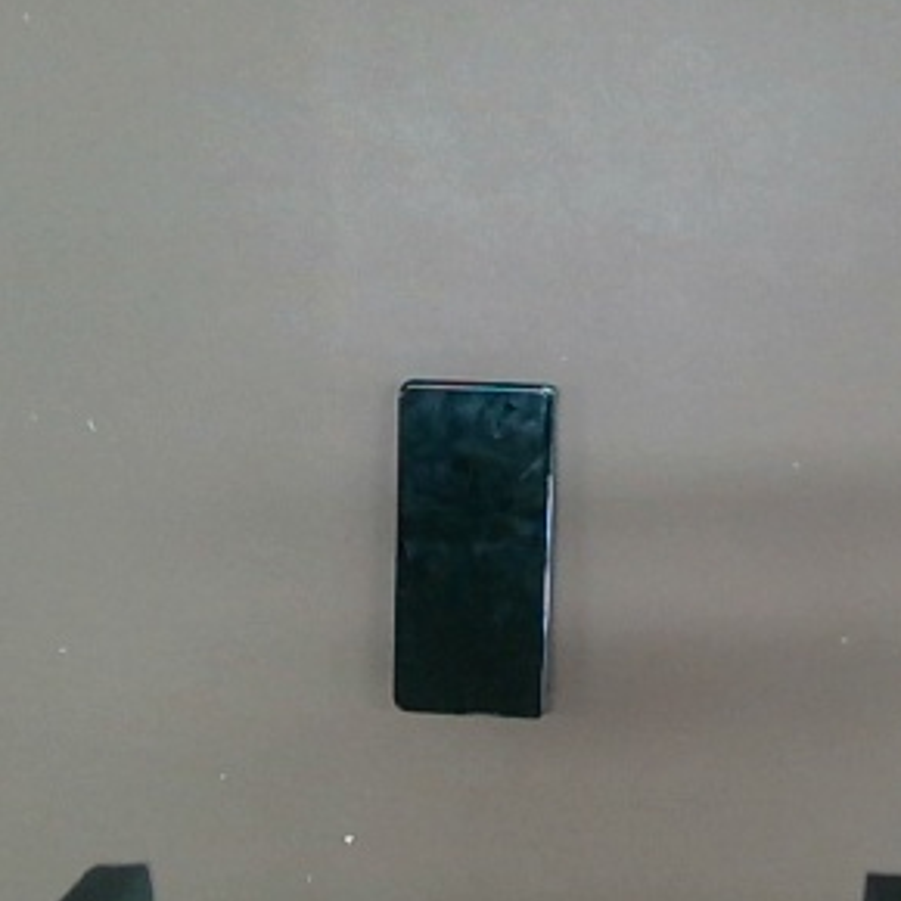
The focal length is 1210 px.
The overall length of the phone at (473, 570) works out to 6.1 inches.
The true width of the phone at (473, 570) is 2.8 inches.
The phone at (473, 570) sits 21.9 inches from the camera.
